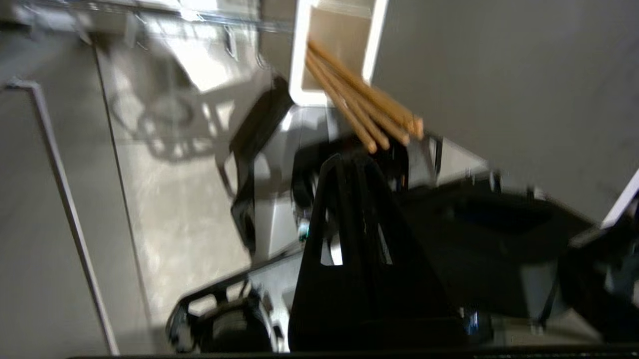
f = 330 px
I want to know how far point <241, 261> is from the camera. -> 44.5 in
